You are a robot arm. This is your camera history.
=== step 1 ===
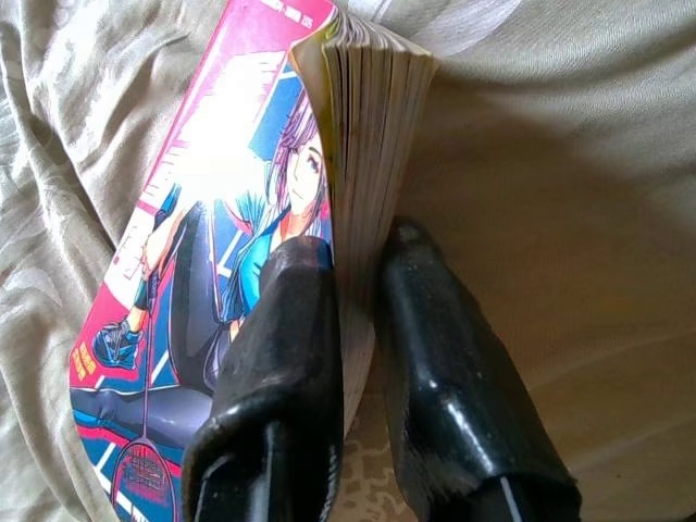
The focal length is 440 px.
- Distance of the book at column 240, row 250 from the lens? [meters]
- 0.141 meters
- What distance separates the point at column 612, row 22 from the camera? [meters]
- 0.100 meters
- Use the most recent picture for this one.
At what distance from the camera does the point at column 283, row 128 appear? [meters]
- 0.131 meters
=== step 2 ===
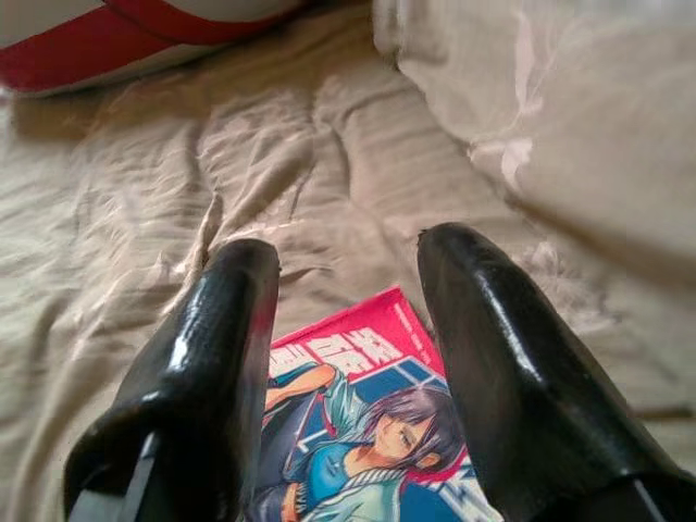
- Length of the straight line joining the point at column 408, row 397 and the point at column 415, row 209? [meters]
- 0.155 meters
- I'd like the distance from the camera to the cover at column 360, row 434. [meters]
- 0.236 meters
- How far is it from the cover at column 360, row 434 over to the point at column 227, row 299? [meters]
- 0.194 meters
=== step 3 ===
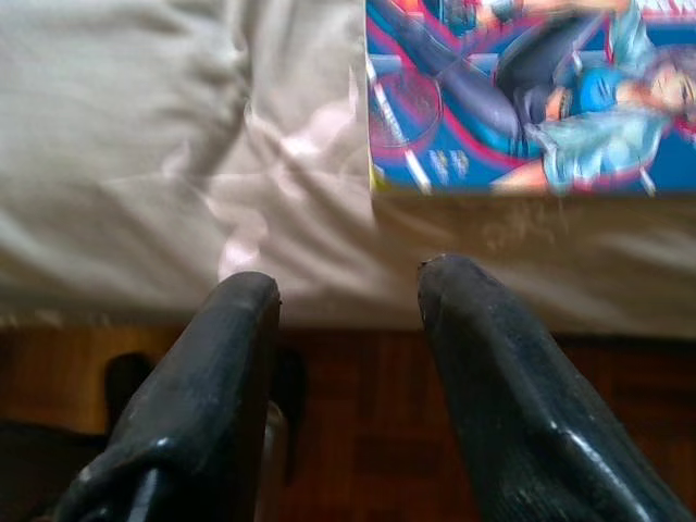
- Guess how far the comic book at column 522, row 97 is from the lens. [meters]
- 0.213 meters
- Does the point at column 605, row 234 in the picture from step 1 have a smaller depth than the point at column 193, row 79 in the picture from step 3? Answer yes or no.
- yes
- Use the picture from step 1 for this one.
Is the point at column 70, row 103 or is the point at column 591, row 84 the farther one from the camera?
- the point at column 70, row 103
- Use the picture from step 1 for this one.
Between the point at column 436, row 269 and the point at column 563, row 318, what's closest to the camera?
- the point at column 436, row 269
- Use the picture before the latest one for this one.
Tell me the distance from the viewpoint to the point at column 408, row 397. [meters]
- 0.244 meters
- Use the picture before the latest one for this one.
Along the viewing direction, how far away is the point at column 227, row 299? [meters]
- 0.067 meters
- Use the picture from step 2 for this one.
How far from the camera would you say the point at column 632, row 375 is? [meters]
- 0.223 meters
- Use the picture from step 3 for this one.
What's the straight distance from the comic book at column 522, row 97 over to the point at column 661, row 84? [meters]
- 0.067 meters
